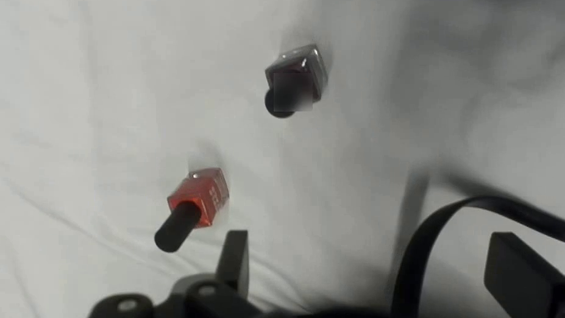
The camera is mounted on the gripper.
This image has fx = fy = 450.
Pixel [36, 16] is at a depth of 31.5 cm.
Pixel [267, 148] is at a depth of 32.2 cm.
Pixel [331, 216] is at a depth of 33.3 cm.
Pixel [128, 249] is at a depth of 38.0 cm.
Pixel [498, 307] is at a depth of 33.7 cm.
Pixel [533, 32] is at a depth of 26.4 cm.
